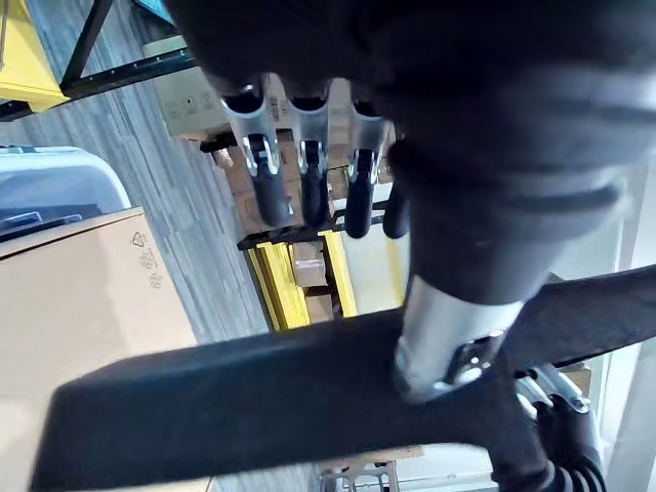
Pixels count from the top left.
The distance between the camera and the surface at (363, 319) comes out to 13.1 cm.
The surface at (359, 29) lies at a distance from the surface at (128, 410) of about 14.6 cm.
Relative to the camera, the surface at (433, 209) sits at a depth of 6.6 cm.
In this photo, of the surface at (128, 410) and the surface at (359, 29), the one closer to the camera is the surface at (359, 29).
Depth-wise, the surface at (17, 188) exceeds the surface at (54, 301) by 6.6 cm.
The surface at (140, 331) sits 38.6 cm from the camera.
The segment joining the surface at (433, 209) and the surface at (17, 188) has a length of 48.9 cm.
